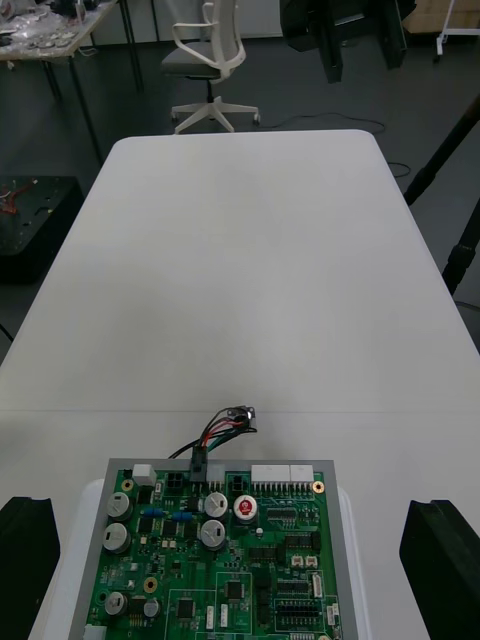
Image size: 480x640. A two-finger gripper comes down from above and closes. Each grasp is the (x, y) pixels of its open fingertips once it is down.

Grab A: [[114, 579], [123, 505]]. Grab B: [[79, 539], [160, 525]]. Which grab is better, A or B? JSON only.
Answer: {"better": "B", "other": "blocked"}

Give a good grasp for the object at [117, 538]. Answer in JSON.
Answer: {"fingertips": [[92, 545], [147, 533]]}

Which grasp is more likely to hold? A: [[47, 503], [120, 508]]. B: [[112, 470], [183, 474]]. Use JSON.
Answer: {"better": "B", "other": "misses"}

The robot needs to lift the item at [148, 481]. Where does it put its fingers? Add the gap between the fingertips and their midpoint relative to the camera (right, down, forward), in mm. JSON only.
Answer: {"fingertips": [[122, 468], [170, 485]], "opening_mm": 44, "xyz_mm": [-72, 128, 320]}

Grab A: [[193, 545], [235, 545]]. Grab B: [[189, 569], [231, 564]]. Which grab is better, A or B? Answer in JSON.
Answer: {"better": "A", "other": "misses"}

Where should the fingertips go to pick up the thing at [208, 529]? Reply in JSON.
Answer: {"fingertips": [[193, 537], [236, 536]]}

